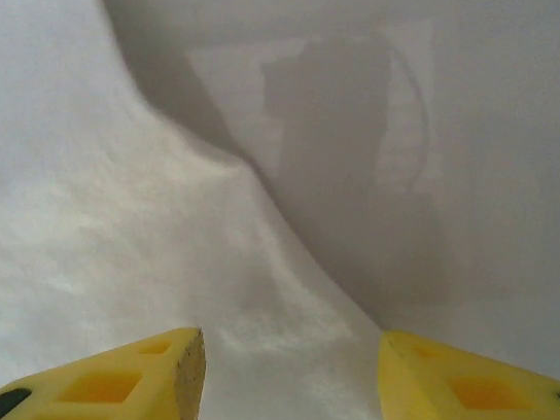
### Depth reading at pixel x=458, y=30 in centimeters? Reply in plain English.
8.5 centimeters from the camera.

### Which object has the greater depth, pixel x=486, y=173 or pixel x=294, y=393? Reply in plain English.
Pixel x=294, y=393, I'd say.

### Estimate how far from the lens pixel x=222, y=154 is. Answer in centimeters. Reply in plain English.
About 9.7 centimeters.

